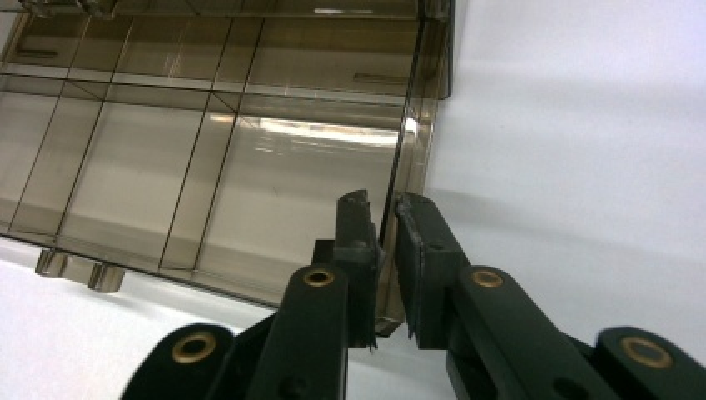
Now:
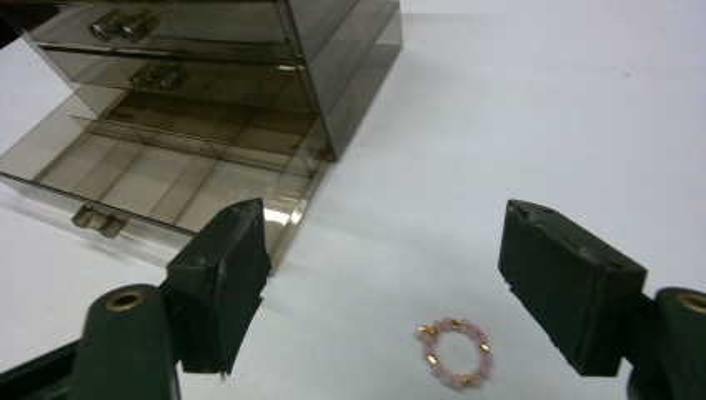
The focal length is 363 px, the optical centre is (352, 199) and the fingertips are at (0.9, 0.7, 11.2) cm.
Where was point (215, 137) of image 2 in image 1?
[219, 75]
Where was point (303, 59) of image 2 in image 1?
out of view
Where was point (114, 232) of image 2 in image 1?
[113, 284]
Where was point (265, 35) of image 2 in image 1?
out of view
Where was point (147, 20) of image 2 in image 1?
out of view
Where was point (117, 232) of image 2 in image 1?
[121, 283]
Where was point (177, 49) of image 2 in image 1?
out of view
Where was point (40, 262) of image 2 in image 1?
[18, 328]
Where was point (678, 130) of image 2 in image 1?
out of view
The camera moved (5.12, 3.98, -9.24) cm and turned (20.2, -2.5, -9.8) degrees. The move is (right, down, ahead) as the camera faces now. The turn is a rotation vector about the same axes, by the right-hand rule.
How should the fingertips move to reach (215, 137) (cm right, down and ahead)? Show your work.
In image 1: (219, 75)
Lens distortion: small
Corrected for the turn = (219, 75) rotated by (-20.2, 2.5, 9.8) degrees = (255, 190)
Shift in y = 190 - 137 = 53 px
Pixels from centre = 190 - 199 = -9 px
Depth = (focal length * move down - pixels from centre * move ahead) / shift = (363 * 3.98 - (-9) * (-9.24)) / 53 = (1444.74 - 83.16) / 53 = 1361.58 / 53 = 25.7 cm
Right of the camera = (x - centre x) * depth / focal length = (215 - 352) * 25.7 / 363 = -9.7 cm
Down from the camera = (y - centre y) * depth / focal length = (137 - 199) * 25.7 / 363 = -4.4 cm
Offset = (right, down, depth) - fingertips = (-9.7, -4.4, 25.7) - (0.9, 0.7, 11.2) = (-10.6, -5.1, 14.5) cm
Between the fingers? no
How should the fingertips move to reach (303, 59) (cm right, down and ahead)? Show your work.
In image 1: out of view, so can't triangulate
Depth ≈ 17.0 cm
Right of the camera = (x - centre x) * depth / focal length = (303 - 352) * 17.0 / 363 = -2.3 cm
Down from the camera = (y - centre y) * depth / focal length = (59 - 199) * 17.0 / 363 = -6.6 cm
Offset = (right, down, depth) - fingertips = (-2.3, -6.6, 17.0) - (0.9, 0.7, 11.2) = (-3.2, -7.3, 5.8) cm
Between the fingers? no
